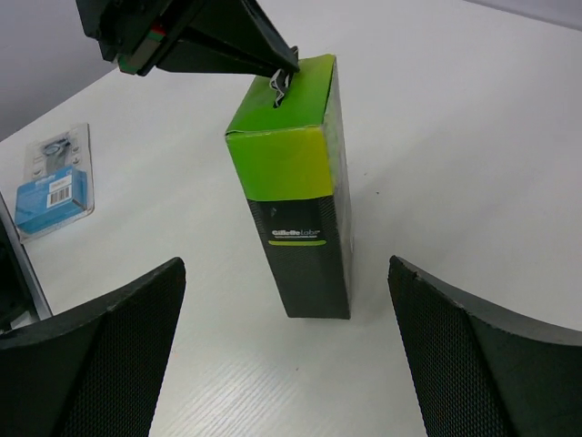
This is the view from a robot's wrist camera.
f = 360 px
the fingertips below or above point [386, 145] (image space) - Below.
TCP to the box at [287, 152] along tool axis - 2.6 inches.
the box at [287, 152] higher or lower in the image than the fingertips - Higher.
